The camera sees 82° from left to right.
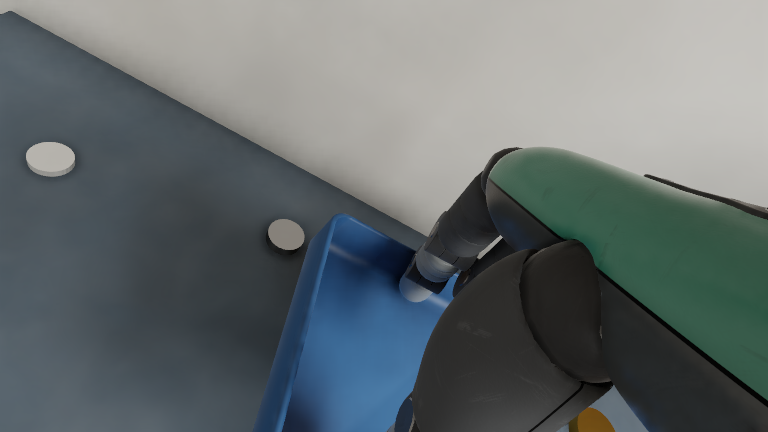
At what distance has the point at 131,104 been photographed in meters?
0.35

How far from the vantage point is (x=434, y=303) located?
273mm

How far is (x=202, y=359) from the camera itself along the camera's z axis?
0.880 feet

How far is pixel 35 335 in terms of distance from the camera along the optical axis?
23.9cm

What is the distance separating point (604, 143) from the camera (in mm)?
311

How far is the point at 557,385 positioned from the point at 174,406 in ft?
0.76

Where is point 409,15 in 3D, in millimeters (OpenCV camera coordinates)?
(16, -129, 284)

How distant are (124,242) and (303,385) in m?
0.17

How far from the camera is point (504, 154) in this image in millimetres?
157

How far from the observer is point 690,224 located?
7.8cm

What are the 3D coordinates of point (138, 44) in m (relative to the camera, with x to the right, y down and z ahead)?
(-0.194, -0.136, 0.351)

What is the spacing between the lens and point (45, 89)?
329 millimetres

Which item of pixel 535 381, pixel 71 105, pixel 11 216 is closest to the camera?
pixel 535 381

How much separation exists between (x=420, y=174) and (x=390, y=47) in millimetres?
108

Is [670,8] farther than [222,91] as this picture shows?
No

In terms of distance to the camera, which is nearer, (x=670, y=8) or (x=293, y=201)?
(x=670, y=8)

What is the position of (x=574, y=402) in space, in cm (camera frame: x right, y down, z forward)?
(4.0, 3.9, 9.3)

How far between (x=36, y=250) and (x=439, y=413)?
270 millimetres

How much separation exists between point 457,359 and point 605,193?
50mm

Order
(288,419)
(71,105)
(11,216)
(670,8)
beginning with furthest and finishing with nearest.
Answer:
(71,105) > (11,216) > (670,8) > (288,419)

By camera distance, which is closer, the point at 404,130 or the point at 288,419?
the point at 288,419

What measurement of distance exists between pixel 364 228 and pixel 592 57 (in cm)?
17.9

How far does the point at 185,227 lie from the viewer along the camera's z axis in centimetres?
31.4
